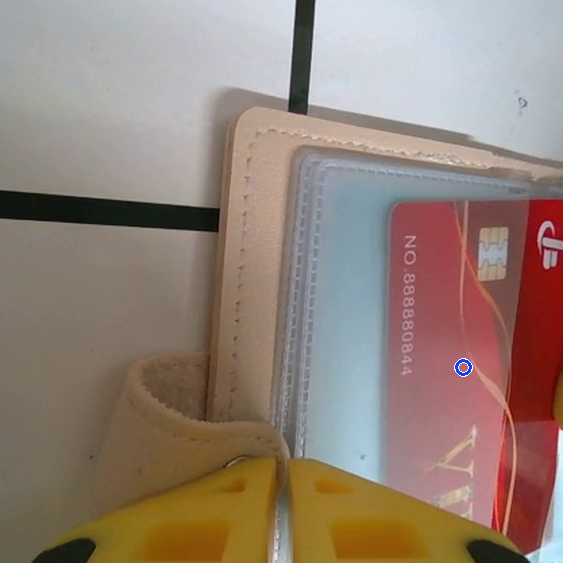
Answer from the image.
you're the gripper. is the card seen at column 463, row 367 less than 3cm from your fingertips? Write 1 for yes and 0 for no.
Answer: 0
